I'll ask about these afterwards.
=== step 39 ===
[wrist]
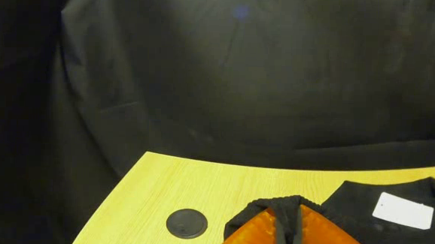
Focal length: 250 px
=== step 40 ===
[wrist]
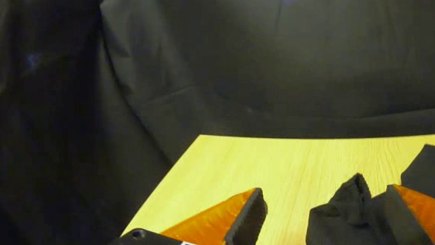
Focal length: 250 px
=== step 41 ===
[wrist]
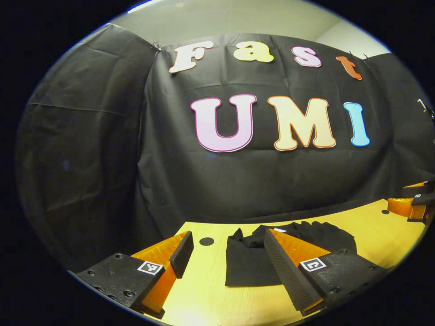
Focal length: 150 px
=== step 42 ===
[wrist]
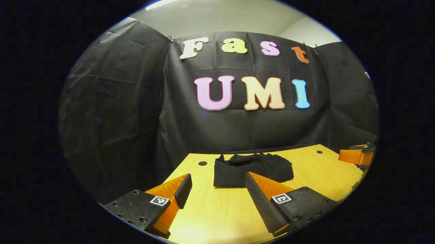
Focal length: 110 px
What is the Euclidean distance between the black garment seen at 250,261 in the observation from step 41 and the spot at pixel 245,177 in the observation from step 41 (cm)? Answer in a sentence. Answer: Going straight from the black garment seen at 250,261 in the observation from step 41 to the spot at pixel 245,177 in the observation from step 41 covers 39.6 cm.
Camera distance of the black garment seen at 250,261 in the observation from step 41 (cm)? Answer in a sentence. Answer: The black garment seen at 250,261 in the observation from step 41 sits 31.4 cm from the camera.
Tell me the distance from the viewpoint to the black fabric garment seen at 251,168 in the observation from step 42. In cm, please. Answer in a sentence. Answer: Along the camera's viewing axis, the black fabric garment seen at 251,168 in the observation from step 42 is 48.7 cm out.
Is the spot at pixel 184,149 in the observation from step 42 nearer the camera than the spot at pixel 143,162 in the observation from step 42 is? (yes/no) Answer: No.
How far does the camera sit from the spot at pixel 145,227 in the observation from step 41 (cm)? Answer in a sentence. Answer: The distance from the camera to the spot at pixel 145,227 in the observation from step 41 is 66.1 cm.
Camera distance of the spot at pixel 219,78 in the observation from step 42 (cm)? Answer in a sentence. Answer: The spot at pixel 219,78 in the observation from step 42 is at a depth of 74.4 cm.
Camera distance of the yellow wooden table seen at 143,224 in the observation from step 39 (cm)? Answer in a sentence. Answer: The distance from the camera to the yellow wooden table seen at 143,224 in the observation from step 39 is 29.5 cm.
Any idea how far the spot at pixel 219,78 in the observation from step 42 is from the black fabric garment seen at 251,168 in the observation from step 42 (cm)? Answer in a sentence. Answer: The distance of the spot at pixel 219,78 in the observation from step 42 from the black fabric garment seen at 251,168 in the observation from step 42 is about 72.0 cm.
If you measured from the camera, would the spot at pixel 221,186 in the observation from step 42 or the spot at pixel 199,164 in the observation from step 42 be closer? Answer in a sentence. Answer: Of the spot at pixel 221,186 in the observation from step 42 and the spot at pixel 199,164 in the observation from step 42, the one in front from the camera's view is the spot at pixel 221,186 in the observation from step 42.
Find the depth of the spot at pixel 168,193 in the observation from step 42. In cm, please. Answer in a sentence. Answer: Measured from the camera, the spot at pixel 168,193 in the observation from step 42 is 7.5 cm away.
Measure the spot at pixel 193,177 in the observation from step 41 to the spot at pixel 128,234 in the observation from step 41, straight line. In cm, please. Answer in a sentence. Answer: The estimated distance from the spot at pixel 128,234 in the observation from step 41 to the spot at pixel 193,177 in the observation from step 41 is 49.3 cm.
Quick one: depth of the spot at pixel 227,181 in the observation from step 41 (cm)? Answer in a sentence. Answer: The spot at pixel 227,181 in the observation from step 41 appears at a camera distance of 63.0 cm.
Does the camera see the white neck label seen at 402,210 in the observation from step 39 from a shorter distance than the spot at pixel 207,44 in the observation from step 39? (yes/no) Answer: Yes.
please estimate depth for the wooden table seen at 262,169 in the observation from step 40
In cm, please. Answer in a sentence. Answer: The estimated depth of the wooden table seen at 262,169 in the observation from step 40 from the camera is 31.4 cm.
